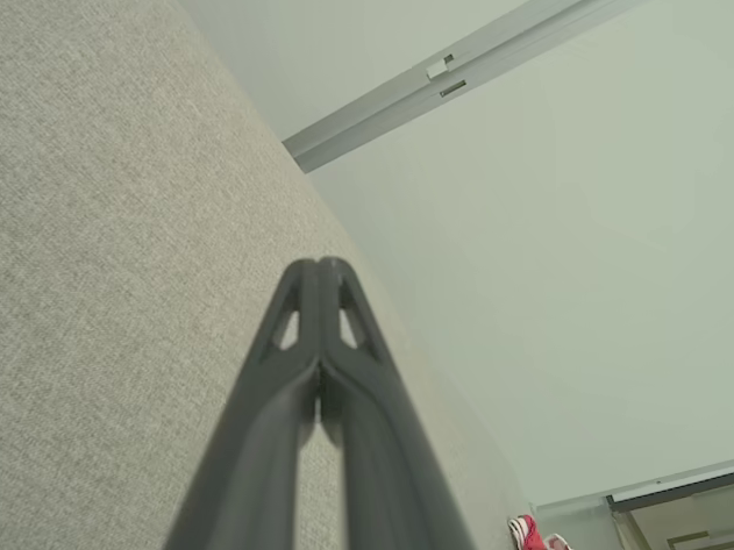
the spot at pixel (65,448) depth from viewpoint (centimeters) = 17.9
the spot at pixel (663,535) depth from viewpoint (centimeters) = 452.6
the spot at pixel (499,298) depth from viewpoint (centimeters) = 98.6
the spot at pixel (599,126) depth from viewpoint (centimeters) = 79.3
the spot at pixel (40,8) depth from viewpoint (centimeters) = 23.7
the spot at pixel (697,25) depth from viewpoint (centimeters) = 70.9
